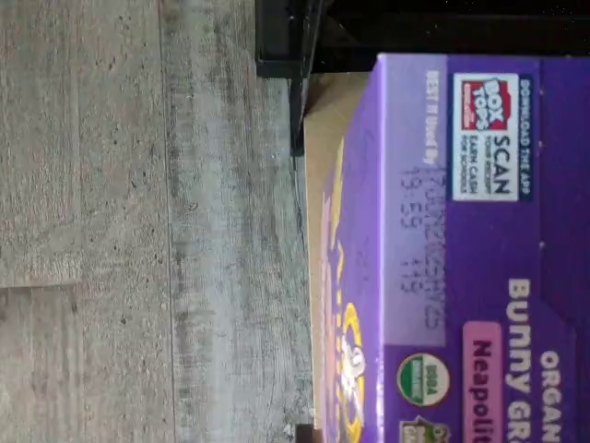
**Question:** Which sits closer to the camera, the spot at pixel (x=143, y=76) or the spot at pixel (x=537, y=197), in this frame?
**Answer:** the spot at pixel (x=537, y=197)

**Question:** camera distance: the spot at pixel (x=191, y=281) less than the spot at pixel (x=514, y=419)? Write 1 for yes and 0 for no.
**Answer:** 0

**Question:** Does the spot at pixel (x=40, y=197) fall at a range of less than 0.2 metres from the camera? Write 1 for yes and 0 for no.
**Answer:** 0

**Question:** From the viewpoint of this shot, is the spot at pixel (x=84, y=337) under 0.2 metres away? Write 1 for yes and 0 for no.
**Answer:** 0

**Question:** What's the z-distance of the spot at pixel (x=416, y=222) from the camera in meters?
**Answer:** 0.107 metres

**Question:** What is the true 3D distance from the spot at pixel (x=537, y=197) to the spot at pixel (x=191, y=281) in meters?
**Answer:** 0.295 metres

